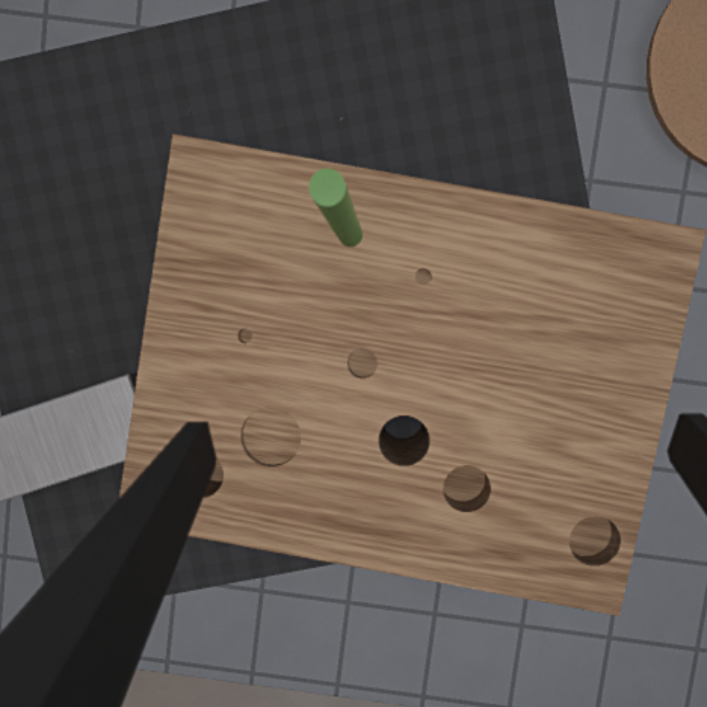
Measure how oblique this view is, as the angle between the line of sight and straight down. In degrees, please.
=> ~6 degrees
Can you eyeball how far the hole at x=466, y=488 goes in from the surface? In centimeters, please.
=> ~1.3 centimeters
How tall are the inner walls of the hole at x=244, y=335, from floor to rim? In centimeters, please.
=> ~0.4 centimeters
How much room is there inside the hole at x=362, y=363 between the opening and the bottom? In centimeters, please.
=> ~0.7 centimeters
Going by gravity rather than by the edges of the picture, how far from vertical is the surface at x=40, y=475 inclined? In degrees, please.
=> ~90 degrees
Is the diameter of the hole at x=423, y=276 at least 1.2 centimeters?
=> nope
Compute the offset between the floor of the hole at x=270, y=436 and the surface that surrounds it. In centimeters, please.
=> ~0.3 centimeters
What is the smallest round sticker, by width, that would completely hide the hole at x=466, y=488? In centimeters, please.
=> ~1.9 centimeters
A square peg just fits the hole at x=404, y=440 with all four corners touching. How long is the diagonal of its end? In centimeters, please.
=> ~2.1 centimeters
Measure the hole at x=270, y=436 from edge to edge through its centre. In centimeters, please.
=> ~2.5 centimeters
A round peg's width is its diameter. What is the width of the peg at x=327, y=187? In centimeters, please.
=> ~1.0 centimeters
